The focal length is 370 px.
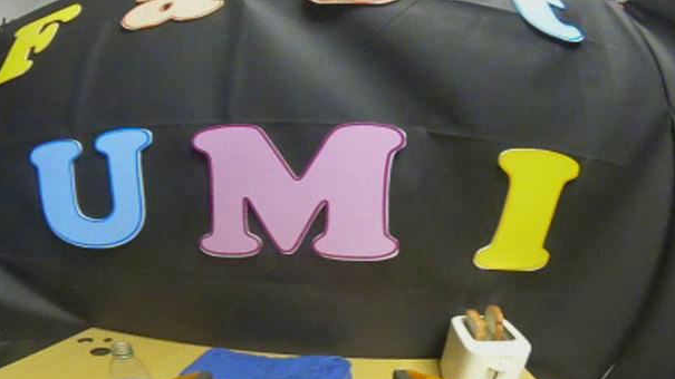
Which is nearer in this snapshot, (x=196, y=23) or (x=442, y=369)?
(x=196, y=23)

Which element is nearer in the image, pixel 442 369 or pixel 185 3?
pixel 185 3

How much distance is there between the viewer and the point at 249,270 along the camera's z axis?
0.70 m

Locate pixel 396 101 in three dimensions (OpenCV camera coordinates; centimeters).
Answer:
(11.6, -19.6, 67.4)

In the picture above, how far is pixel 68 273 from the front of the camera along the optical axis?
0.68 metres

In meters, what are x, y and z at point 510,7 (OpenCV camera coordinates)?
(0.398, -0.492, 0.650)

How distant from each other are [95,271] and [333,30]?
0.81 m

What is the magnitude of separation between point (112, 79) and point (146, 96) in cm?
11.8

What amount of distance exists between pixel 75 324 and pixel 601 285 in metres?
1.40

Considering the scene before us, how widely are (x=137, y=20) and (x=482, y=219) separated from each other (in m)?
0.91

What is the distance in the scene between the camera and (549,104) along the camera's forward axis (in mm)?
664

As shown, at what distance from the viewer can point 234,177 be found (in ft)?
2.21

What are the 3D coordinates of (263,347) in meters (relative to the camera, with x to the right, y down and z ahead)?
(-0.165, 0.405, 0.726)

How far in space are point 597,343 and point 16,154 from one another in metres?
1.67

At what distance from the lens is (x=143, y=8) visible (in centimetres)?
65.4

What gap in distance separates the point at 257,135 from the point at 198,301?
16.74 inches

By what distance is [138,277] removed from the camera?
69.0cm

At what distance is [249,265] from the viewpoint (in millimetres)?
694

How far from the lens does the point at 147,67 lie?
65.8 cm

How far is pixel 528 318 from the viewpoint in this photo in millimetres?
714
